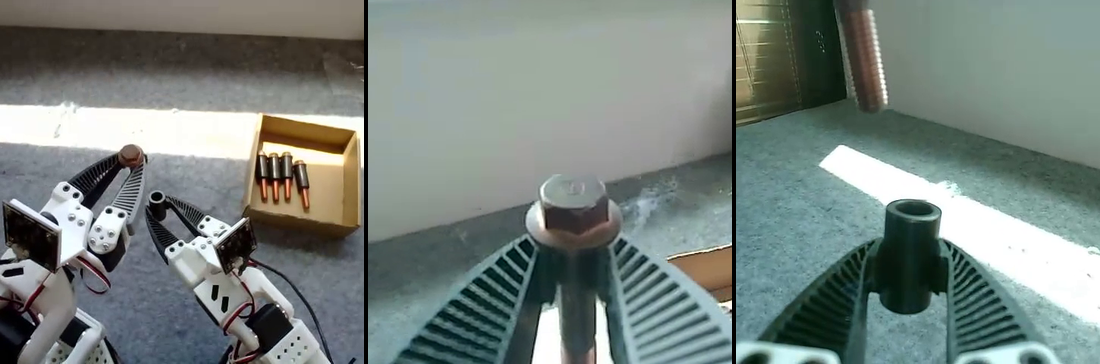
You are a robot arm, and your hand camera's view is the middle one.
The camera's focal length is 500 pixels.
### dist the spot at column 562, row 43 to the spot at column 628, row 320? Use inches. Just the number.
18.3

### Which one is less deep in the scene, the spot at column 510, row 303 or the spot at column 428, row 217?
spot at column 510, row 303

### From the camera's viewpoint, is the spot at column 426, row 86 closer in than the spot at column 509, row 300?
No.

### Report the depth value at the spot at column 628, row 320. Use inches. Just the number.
3.7

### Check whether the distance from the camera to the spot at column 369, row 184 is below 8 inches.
No.

